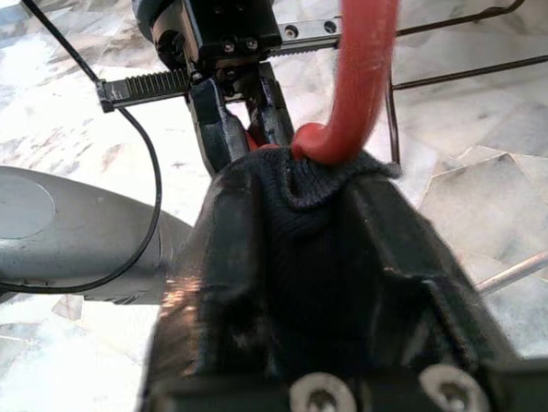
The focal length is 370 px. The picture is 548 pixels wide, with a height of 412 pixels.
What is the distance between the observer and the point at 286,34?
0.158 metres

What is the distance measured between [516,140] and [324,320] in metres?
1.139

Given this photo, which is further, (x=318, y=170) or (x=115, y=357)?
(x=115, y=357)

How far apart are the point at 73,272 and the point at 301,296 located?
0.213 m

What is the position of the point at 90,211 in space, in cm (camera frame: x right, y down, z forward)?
(-12.6, 0.3, 25.4)

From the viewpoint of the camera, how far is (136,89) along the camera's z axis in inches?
6.19

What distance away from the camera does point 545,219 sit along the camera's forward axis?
877 millimetres

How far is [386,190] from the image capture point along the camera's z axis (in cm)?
7.5

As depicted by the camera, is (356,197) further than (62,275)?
No

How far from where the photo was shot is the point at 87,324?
38.29 inches

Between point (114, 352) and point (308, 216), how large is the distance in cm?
99.8

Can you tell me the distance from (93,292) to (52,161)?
1.308 metres

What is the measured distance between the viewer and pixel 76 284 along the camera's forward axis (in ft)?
0.823

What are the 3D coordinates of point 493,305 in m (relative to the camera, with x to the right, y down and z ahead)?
(0.471, 0.213, 0.800)

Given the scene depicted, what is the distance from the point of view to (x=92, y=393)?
2.884 feet

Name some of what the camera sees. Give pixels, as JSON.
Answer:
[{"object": "red hook", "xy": [364, 65]}]

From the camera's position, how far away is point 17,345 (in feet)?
3.225

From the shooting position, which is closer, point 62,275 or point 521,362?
point 521,362
